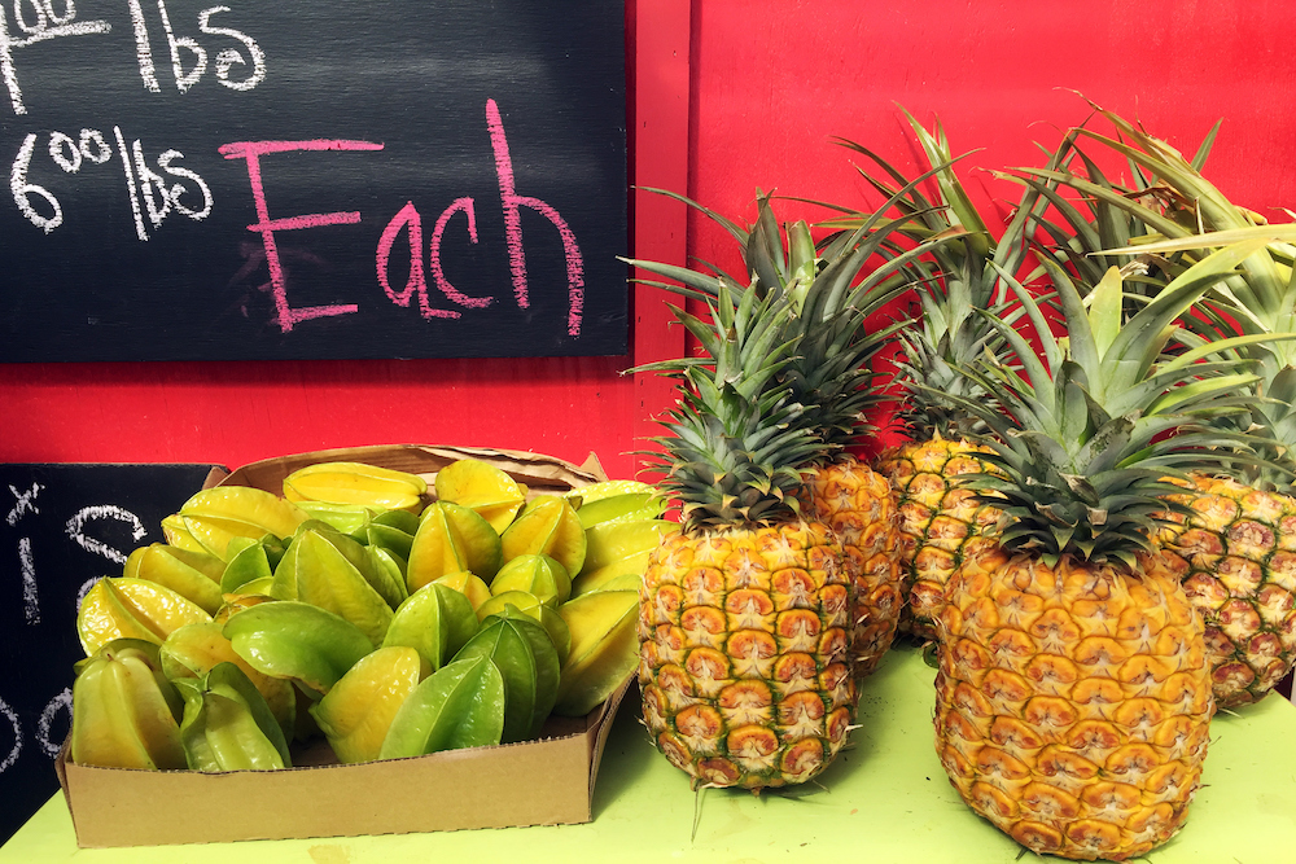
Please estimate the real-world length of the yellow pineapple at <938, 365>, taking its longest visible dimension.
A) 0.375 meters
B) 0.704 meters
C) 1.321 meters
A
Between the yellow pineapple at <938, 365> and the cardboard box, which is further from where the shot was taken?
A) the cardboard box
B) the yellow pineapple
B
